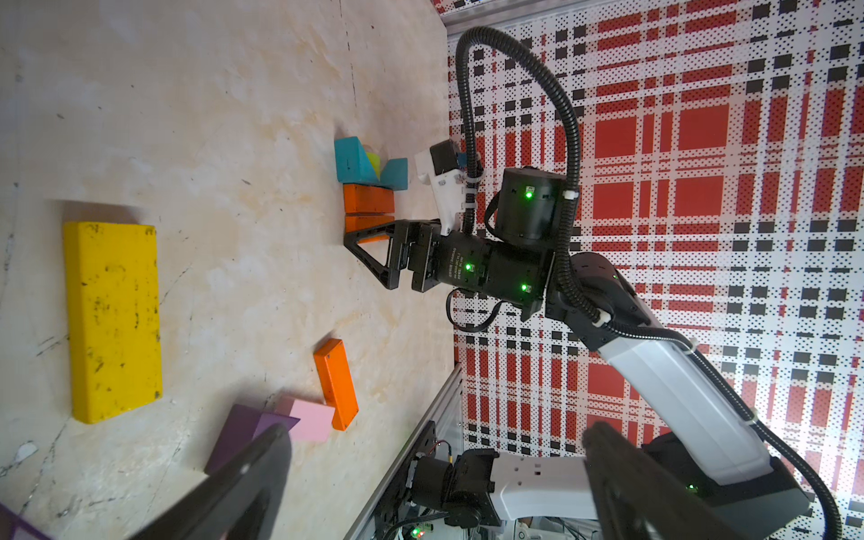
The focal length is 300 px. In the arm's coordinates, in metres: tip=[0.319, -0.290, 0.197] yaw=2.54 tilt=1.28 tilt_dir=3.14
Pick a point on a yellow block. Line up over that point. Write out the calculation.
Yellow block: pixel (112, 276)
Where the gripper would land: (125, 389)
Gap right in the image ≈ -0.010 m
Gap up in the image ≈ 0.051 m
Image right, in the arm's axes = (cos(yaw), sin(yaw)) = (cos(2.54), sin(2.54)) = (-0.824, 0.566)
Image up, in the arm's axes = (-sin(yaw), cos(yaw)) = (-0.566, -0.824)
Move = gap right × image right + gap up × image up = -0.010 × (-0.824, 0.566) + 0.051 × (-0.566, -0.824) = (-0.021, -0.048) m
Target = tip + move = (0.319, -0.290) + (-0.021, -0.048) = (0.298, -0.338) m
Distance to move = √((-0.021)² + (-0.048)²) = 0.052 m
Already lined up (within 0.02 m)? 0.052 ≥ 0.02, so no
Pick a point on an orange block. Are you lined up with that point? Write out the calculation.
Orange block: pixel (331, 362)
Where the gripper would land: (125, 389)
Gap right in the image ≈ 0.154 m
Gap up in the image ≈ -0.016 m, after correcting for the viewing angle (in raw pixels, the point is above the landing spot)
Image right, in the arm's axes = (cos(yaw), sin(yaw)) = (cos(2.54), sin(2.54)) = (-0.824, 0.566)
Image up, in the arm's axes = (-sin(yaw), cos(yaw)) = (-0.566, -0.824)
Move = gap right × image right + gap up × image up = 0.154 × (-0.824, 0.566) + (-0.016) × (-0.566, -0.824) = (-0.118, 0.100) m
Target = tip + move = (0.319, -0.290) + (-0.118, 0.100) = (0.201, -0.190) m
Distance to move = √((-0.118)² + 0.100²) = 0.155 m
Lined up (within 0.02 m)? 0.155 ≥ 0.02, so no
